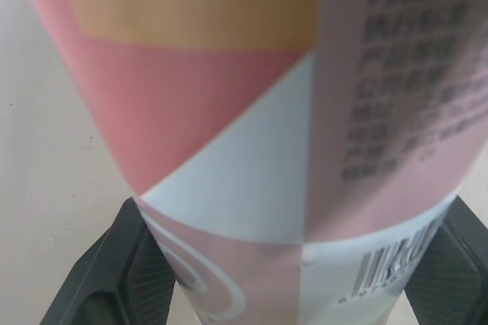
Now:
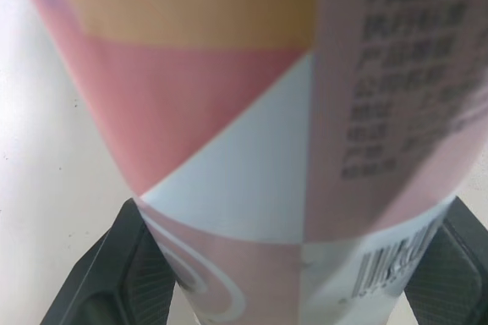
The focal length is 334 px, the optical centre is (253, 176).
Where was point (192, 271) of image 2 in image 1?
on the gripper
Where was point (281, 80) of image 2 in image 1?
moved
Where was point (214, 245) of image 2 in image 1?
moved
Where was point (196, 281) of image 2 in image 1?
on the gripper
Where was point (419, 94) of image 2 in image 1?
on the gripper
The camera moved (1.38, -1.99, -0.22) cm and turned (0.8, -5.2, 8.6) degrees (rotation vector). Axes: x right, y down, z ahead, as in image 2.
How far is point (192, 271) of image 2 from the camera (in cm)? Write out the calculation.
In image 1: it moves with the camera, so can't triangulate
Depth by eye ≈ 6.0 cm
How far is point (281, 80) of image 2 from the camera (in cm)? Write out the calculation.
In image 1: it moved, so can't triangulate
Depth by eye ≈ 3.9 cm
